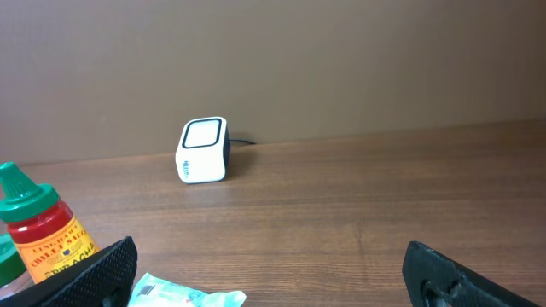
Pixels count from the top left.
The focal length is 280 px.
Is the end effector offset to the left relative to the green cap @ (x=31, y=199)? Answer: No.
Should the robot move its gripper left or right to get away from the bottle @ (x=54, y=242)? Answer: right
